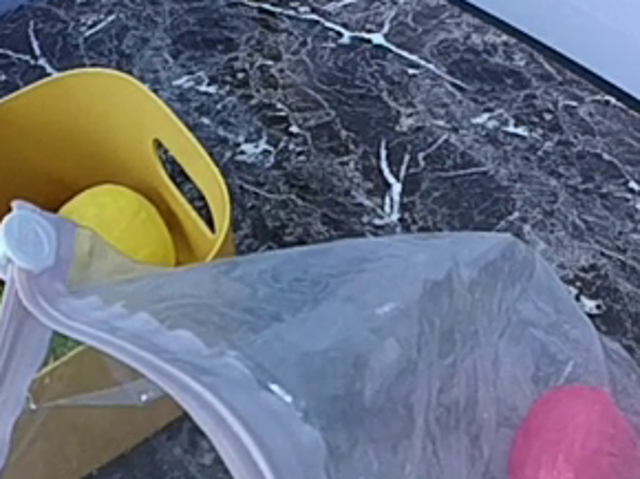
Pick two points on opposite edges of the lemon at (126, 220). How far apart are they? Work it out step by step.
Real span: about 6.8 cm
Edge pixels: (80, 192), (175, 251)
Apparent span = sqrt((175 - 80)^2 + (251 - 192)^2) = 112 px
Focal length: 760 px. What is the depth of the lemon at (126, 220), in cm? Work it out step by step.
Depth = focal length * real span / apparent span = 760 * 6.8 / 112 = 46.1 cm
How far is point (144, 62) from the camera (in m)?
0.644
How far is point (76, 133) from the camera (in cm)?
47.3
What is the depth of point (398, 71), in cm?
58.6
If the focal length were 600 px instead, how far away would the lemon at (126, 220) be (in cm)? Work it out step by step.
Depth = focal length * real span / apparent span = 600 * 6.8 / 112 = 36.4 cm
